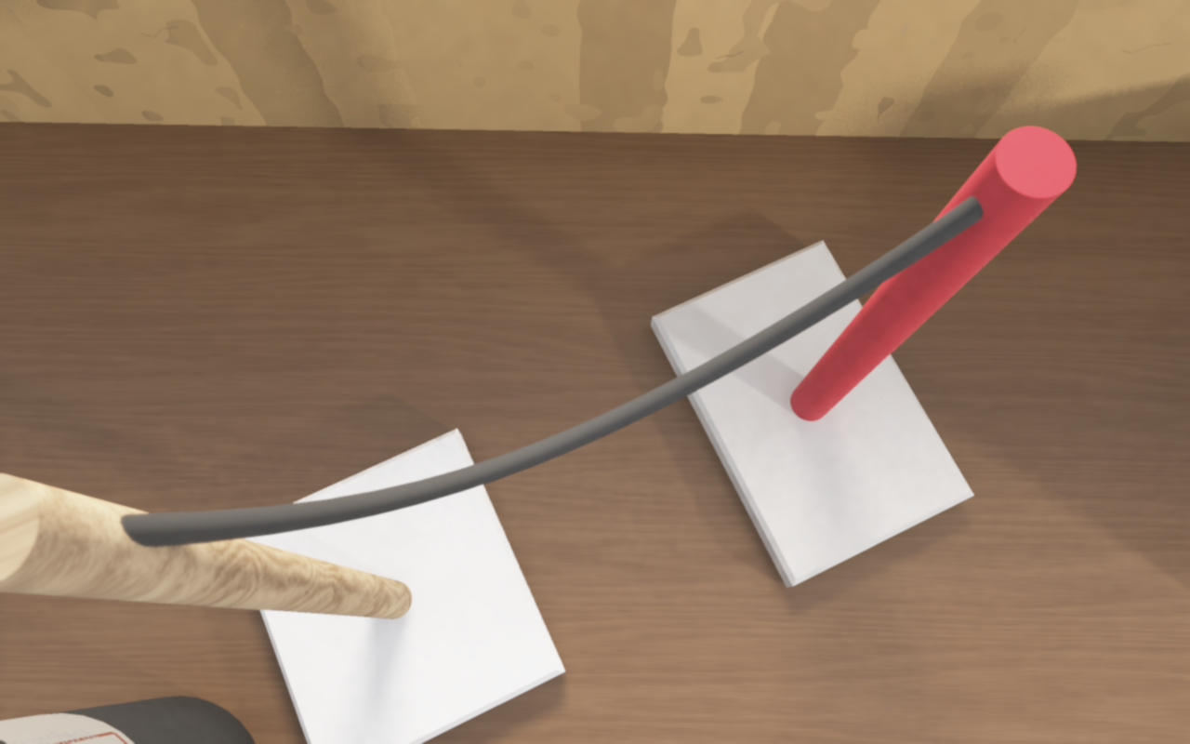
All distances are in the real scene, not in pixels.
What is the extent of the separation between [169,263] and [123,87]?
7.9cm

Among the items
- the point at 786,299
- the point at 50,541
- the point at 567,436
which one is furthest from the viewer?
the point at 786,299

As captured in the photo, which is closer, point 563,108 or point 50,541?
point 50,541

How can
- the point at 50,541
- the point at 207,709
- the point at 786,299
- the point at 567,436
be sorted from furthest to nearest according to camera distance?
the point at 786,299
the point at 207,709
the point at 567,436
the point at 50,541

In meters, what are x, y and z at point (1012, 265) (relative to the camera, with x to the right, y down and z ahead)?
(0.188, -0.048, 0.402)

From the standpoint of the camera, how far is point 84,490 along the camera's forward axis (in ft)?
1.222

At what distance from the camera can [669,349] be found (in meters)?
0.377

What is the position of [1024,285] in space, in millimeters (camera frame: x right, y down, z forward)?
(192, -38, 399)

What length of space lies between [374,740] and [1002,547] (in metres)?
0.260

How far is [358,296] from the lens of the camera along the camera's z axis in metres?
0.397

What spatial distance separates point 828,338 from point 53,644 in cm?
33.8

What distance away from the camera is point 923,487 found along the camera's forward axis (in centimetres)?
35.9

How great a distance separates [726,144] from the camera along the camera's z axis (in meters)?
0.419

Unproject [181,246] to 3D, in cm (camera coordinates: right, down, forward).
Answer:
(-18.7, -5.7, 40.4)

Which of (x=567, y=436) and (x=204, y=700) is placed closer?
(x=567, y=436)

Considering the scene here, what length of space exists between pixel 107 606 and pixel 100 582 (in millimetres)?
267

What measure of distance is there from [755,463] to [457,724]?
153 millimetres

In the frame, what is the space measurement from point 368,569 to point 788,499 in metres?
0.168

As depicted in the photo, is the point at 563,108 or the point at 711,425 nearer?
the point at 711,425

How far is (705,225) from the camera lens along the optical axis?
407 mm

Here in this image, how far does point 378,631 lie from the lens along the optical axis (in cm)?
34.3

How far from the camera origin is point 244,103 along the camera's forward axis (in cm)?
40.3

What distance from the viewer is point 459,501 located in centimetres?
35.7
